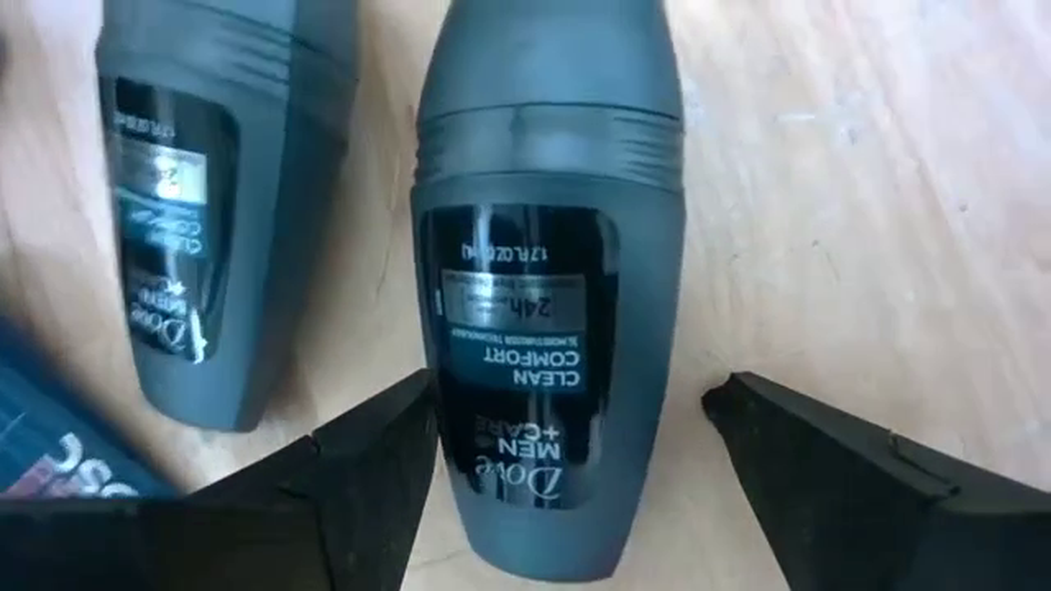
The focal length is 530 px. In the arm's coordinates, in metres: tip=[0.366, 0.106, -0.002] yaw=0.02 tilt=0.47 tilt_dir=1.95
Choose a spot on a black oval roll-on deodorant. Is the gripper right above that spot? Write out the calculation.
Black oval roll-on deodorant: at (550, 279)
Where the gripper would land: (579, 389)
Error right in the image ≈ -0.002 m
Error up in the image ≈ 0.019 m
Image right, in the arm's axes = (cos(yaw), sin(yaw)) = (cos(0.02), sin(0.02)) = (1.000, 0.020)
Image up, in the arm's axes = (-sin(yaw), cos(yaw)) = (-0.020, 1.000)
Move = error right × image right + error up × image up = -0.002 × (1.000, 0.020) + 0.019 × (-0.020, 1.000) = (-0.002, 0.019) m
Target = tip + move = (0.366, 0.106) + (-0.002, 0.019) = (0.364, 0.125) m
Distance to move = √((-0.002)² + 0.019²) = 0.019 m
Lined up (within 0.02 m)? 0.019 < 0.02, so yes
